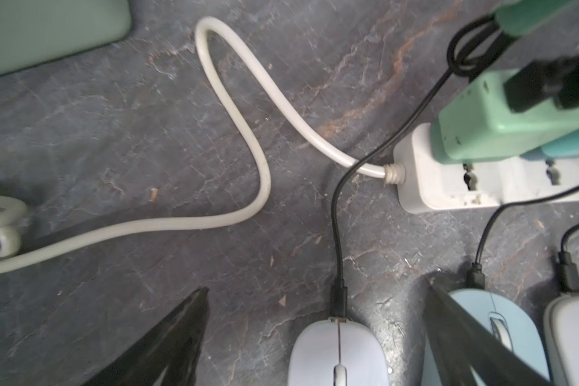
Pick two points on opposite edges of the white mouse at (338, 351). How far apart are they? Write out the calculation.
Physical span ≈ 5.1 cm
Opposite edges: (292, 351), (383, 351)
Span in the image = 383 - 292 = 91 px
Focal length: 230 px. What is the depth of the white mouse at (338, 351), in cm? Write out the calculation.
Depth = focal length × physical span / span in the image = 230 × 5.1 / 91 = 12.9 cm
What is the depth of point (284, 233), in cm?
15.1
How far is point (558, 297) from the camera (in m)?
0.15
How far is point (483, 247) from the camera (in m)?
0.15
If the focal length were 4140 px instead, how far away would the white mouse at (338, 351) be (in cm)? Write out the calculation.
Depth = focal length × physical span / span in the image = 4140 × 5.1 / 91 = 232.0 cm
